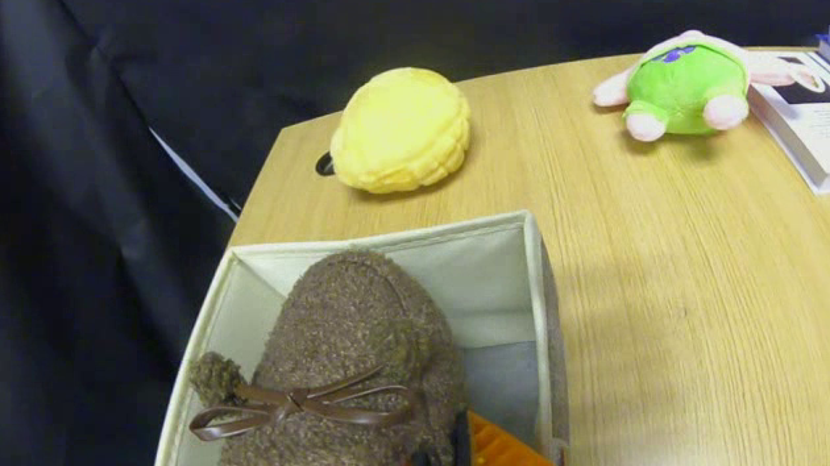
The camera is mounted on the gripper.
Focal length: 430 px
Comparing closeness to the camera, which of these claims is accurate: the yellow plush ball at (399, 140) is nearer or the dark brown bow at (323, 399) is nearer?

the dark brown bow is nearer

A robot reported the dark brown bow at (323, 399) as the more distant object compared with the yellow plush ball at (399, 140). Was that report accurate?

no

